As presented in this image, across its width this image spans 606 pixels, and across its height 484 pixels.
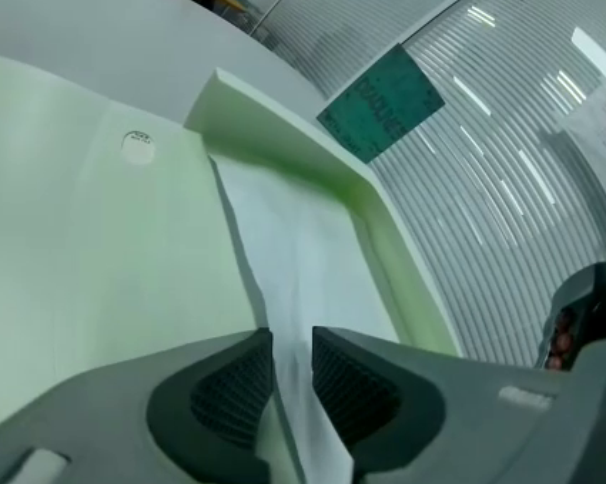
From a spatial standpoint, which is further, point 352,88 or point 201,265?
point 352,88

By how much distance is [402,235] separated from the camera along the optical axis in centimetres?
21.0

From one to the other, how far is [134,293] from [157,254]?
32mm

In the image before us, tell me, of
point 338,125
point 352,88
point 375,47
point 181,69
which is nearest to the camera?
point 181,69

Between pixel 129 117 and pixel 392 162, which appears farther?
pixel 392 162

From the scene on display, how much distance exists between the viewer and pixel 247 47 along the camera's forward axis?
0.432 metres

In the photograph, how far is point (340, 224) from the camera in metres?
0.228

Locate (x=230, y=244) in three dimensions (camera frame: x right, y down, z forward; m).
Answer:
(-0.047, 0.002, 0.134)

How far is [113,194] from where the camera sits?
0.103m

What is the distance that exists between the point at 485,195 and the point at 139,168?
68.8 centimetres

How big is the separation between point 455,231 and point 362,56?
0.732m

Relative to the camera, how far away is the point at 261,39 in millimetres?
1069

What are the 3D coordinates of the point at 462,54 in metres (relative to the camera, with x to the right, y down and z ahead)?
(0.500, -0.564, 0.433)

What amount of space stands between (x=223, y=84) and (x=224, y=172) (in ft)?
0.205

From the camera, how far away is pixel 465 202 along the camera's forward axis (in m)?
0.498

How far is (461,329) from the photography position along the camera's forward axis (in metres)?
0.509

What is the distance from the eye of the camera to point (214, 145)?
15.6 cm

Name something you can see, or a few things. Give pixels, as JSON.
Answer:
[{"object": "paper", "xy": [297, 248]}]
